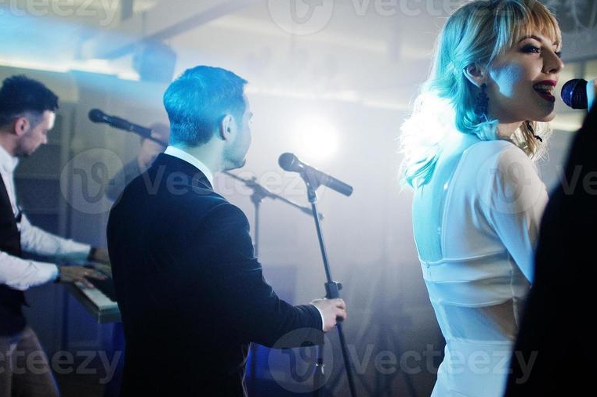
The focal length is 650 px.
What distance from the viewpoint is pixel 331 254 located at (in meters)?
8.27

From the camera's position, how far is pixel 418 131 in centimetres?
151

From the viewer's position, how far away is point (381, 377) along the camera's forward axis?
5.79 meters

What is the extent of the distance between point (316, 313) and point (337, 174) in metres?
6.17

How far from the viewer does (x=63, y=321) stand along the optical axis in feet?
22.7

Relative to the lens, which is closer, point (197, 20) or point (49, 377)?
point (49, 377)

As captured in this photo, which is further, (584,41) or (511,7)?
(584,41)

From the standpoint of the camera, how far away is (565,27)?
5.81 meters

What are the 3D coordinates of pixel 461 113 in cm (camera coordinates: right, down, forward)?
(34, -18, 134)

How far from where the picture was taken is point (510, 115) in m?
1.31

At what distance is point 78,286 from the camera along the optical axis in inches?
134

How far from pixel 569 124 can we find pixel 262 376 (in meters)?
7.99

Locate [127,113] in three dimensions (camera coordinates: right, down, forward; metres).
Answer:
(-1.84, -0.93, 7.31)

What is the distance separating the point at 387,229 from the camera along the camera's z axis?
7.84m

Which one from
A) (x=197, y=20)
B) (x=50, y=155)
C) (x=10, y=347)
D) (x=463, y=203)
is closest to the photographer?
(x=463, y=203)

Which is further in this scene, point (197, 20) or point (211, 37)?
point (211, 37)

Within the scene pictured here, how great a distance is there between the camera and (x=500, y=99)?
1.31 m

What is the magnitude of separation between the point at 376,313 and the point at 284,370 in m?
2.31

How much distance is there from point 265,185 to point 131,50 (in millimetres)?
1994

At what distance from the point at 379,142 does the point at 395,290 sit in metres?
2.89

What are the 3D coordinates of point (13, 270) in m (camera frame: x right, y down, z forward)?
(-1.20, 0.31, 2.89)

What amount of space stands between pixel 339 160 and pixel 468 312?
22.7ft

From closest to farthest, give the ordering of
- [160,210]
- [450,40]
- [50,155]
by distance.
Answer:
1. [450,40]
2. [160,210]
3. [50,155]
